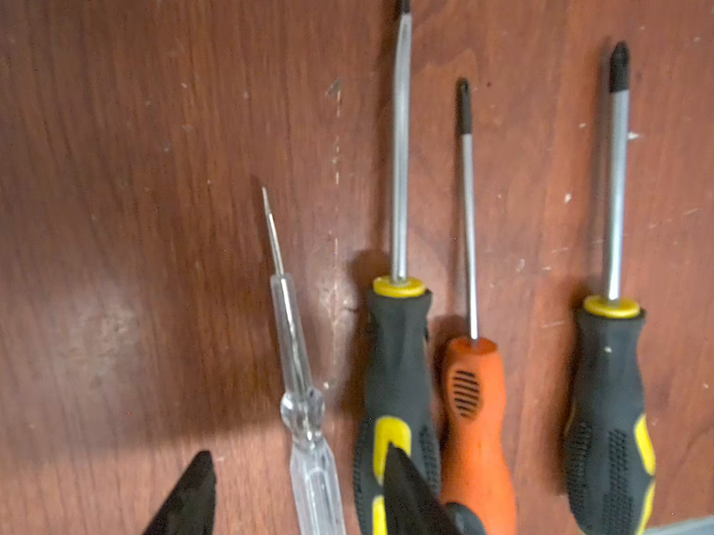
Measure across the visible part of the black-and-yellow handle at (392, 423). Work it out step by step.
Real size ≈ 2.1 cm
Edge pixels: (361, 423), (433, 423)
Size in the image = 433 − 361 = 72 px
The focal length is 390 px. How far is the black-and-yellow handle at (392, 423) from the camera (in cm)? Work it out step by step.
Distance from the camera = focal length × real size ÷ size in the image = 390 × 2.1 ÷ 72 = 11.4 cm
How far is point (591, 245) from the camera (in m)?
0.134
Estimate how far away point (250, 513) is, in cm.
13.2
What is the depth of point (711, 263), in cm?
14.6
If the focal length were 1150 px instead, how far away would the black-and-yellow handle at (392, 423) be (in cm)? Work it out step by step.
Distance from the camera = focal length × real size ÷ size in the image = 1150 × 2.1 ÷ 72 = 33.5 cm
